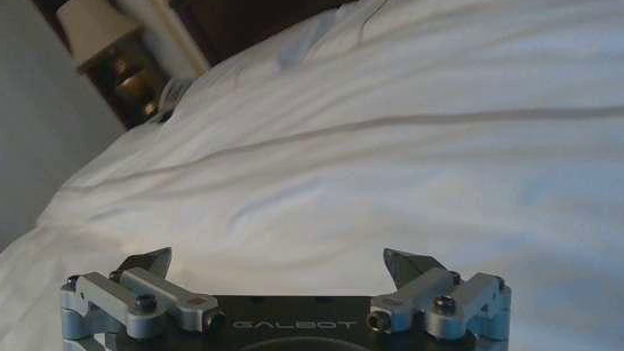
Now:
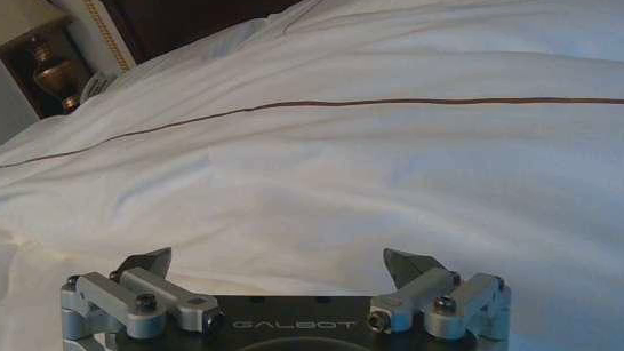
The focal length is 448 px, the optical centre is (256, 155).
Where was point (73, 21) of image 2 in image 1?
[147, 30]
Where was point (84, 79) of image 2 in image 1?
[160, 86]
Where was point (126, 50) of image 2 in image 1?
[199, 54]
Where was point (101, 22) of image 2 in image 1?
[172, 29]
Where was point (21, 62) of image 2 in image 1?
[103, 74]
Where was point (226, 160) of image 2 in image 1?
[339, 180]
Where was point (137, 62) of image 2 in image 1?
[211, 64]
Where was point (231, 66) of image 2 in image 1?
[325, 79]
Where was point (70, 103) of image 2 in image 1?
[149, 109]
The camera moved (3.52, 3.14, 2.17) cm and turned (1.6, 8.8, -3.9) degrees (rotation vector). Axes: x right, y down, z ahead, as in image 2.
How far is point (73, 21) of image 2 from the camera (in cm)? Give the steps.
In image 1: (147, 30)
Lens distortion: small
With the camera's turn undone = (147, 30) rotated by (-1.6, -8.8, 3.9) degrees = (81, 28)
Parallax in x = 81 − 73 = 8 px, too small to triangulate
Depth by eye ≈ 230.8 cm
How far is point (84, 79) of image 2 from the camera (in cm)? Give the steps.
In image 1: (160, 86)
Lens distortion: small
With the camera's turn undone = (160, 86) rotated by (-1.6, -8.8, 3.9) degrees = (90, 87)
Parallax in y = 87 − 79 = 8 px, too small to triangulate
Depth by eye ≈ 237.8 cm
